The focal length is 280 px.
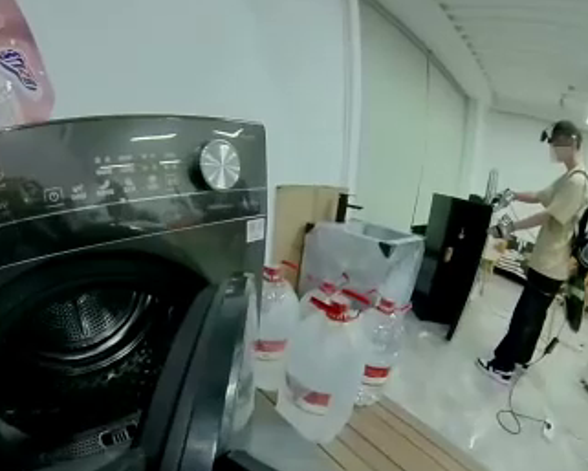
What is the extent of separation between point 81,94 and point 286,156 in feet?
3.251

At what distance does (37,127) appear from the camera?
19.4 centimetres

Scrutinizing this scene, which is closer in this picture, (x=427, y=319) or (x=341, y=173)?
(x=341, y=173)

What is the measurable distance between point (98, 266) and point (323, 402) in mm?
818

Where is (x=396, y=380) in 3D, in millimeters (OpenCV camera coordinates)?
(659, 807, 1559)

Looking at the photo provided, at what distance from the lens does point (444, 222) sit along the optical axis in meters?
2.400

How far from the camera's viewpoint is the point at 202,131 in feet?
1.105

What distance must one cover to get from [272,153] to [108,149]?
3.993 feet

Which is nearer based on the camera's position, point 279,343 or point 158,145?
point 158,145

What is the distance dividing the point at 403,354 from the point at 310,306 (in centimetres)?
136.1

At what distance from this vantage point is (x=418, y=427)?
1134 mm

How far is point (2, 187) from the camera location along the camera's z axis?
17.2 centimetres

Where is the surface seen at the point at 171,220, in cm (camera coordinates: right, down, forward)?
(-14.4, -2.3, 31.6)

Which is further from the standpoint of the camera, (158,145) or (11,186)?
(158,145)

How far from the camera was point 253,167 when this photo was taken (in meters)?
0.412

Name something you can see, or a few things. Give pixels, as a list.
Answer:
- drum (77,323)

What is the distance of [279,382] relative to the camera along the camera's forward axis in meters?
0.918

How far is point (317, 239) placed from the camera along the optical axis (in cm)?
160.7
